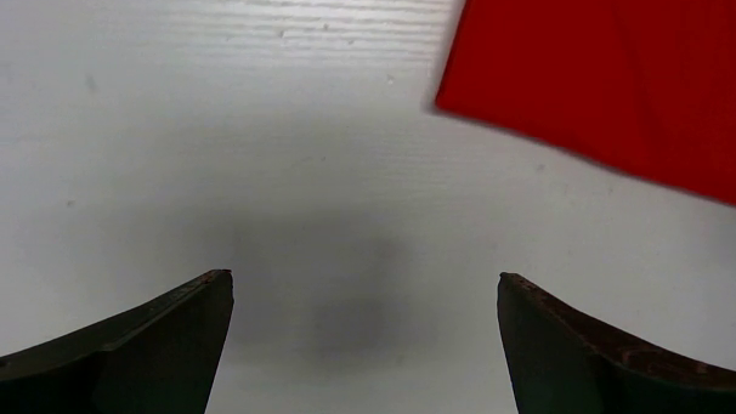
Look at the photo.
I need to move sideways to line up with the red cloth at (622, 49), and the move is 4.4 inches to the right.
The red cloth appears at a camera distance of 8.1 inches.
